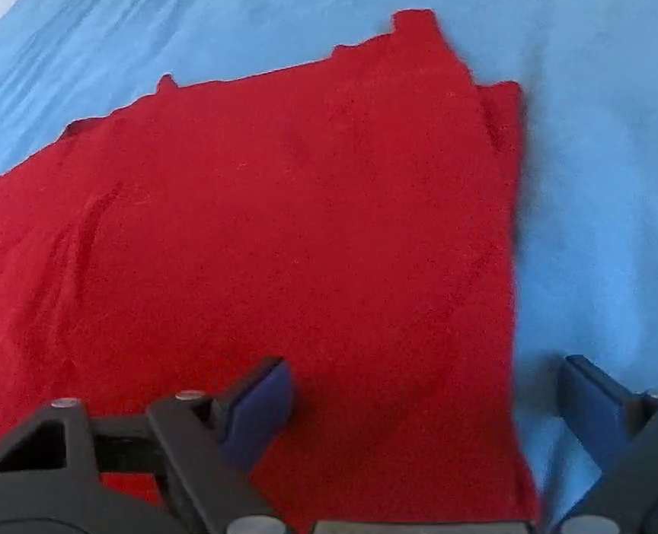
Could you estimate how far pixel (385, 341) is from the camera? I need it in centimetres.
Roughly 15.1 cm

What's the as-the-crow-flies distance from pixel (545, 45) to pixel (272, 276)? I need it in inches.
Roughly 6.4 in

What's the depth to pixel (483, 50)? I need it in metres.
Roughly 0.247 m

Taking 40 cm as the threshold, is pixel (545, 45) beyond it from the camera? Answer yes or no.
No

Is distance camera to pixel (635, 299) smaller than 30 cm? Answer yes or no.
Yes

